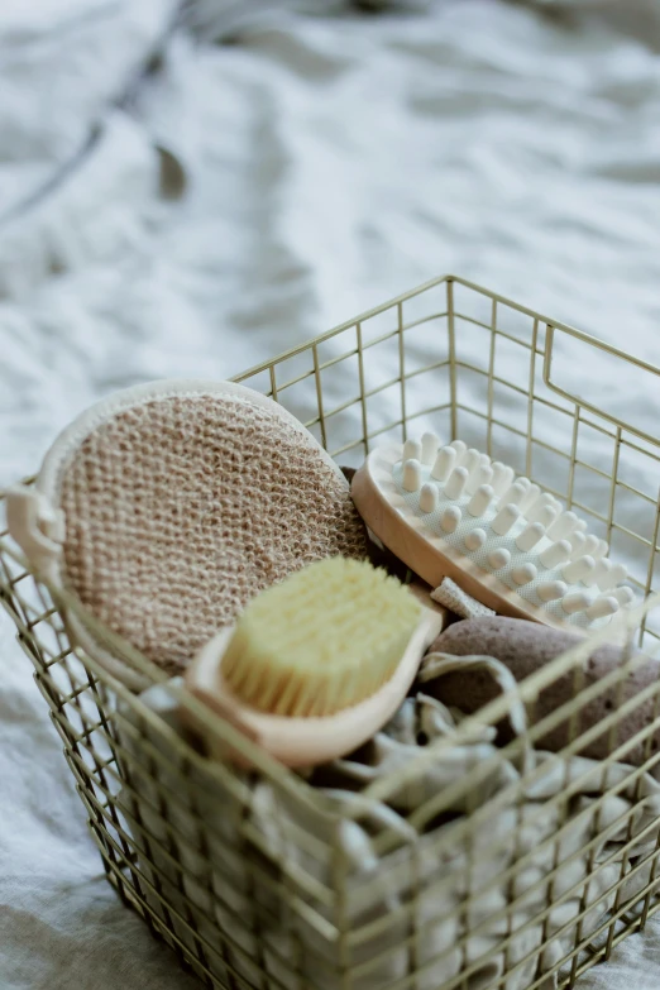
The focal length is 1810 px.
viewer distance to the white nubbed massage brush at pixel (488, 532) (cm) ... 69.6
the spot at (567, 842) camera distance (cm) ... 61.2
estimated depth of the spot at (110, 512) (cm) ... 64.3
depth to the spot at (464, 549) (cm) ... 69.0
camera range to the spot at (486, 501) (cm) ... 69.5
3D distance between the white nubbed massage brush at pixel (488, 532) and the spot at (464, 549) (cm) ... 1.3
